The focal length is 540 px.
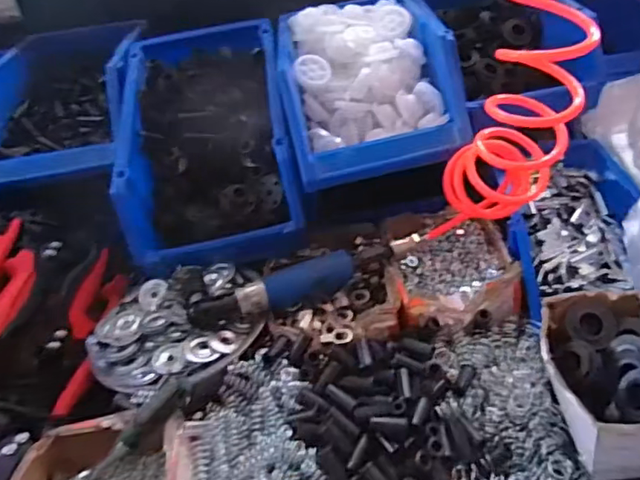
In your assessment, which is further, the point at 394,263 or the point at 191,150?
the point at 191,150

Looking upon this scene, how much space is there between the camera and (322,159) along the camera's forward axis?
58.2 centimetres

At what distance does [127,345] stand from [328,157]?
27.6 cm

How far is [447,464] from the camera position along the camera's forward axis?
46.5 cm

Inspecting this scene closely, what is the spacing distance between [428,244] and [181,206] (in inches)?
11.54

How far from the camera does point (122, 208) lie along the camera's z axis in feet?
2.00

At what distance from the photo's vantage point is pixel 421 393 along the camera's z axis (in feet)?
1.69

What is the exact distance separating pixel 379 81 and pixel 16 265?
45.4 cm

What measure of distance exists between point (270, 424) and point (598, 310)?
0.32 m

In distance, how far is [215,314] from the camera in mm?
601

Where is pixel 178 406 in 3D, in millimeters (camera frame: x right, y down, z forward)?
(-120, 142, 513)

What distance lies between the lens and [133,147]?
0.65 m

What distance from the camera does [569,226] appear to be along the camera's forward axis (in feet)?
1.96

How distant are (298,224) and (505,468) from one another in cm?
32.2

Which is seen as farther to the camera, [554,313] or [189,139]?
[189,139]

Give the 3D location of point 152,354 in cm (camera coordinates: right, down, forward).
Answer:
(-16.0, 10.8, 57.2)

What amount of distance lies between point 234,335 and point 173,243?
137 mm

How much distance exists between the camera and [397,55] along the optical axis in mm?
632

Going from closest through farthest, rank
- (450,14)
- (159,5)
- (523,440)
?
(523,440), (450,14), (159,5)

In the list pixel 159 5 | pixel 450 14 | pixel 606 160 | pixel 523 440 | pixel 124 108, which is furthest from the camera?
pixel 159 5

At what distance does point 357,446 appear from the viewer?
484 mm

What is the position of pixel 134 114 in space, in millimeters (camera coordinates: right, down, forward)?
(-223, -157, 681)
